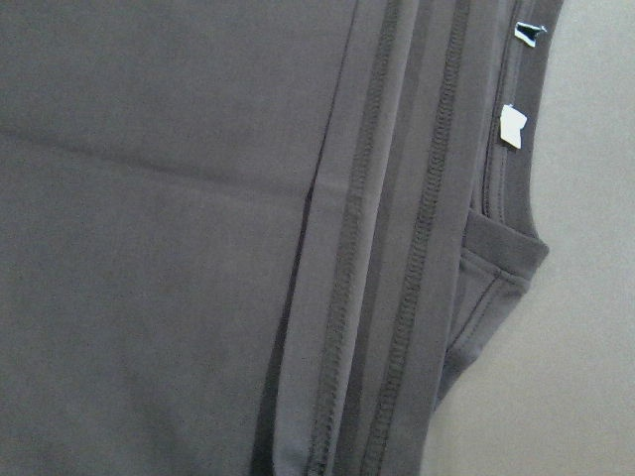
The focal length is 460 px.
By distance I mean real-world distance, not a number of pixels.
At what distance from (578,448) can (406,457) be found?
0.08 m

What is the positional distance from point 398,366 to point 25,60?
18.3 centimetres

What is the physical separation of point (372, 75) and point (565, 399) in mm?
162

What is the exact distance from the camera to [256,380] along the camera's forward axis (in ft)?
0.54

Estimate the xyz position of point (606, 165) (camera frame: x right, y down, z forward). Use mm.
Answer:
(142, -35, 226)

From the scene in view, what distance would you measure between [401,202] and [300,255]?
0.162 ft

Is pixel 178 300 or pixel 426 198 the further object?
pixel 426 198

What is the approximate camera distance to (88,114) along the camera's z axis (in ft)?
0.57

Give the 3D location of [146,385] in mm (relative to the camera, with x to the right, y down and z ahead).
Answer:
(-59, 51, 157)

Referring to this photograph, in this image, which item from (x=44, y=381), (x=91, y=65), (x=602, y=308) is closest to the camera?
(x=44, y=381)

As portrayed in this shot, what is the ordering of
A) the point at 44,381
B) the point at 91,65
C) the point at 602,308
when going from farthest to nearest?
the point at 602,308 > the point at 91,65 > the point at 44,381

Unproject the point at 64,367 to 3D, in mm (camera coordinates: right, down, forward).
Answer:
(-85, 44, 153)

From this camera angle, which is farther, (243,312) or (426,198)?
(426,198)

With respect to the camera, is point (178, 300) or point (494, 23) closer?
point (178, 300)

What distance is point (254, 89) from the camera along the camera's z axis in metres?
0.19

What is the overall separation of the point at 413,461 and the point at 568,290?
0.339ft

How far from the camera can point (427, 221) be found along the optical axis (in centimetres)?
19.3

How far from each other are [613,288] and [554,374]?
5.3 centimetres

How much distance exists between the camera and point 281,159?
186mm

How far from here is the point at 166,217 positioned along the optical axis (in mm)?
171

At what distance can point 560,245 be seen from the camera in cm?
21.0

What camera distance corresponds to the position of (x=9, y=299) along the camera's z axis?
0.15m

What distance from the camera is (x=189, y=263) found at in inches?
6.64
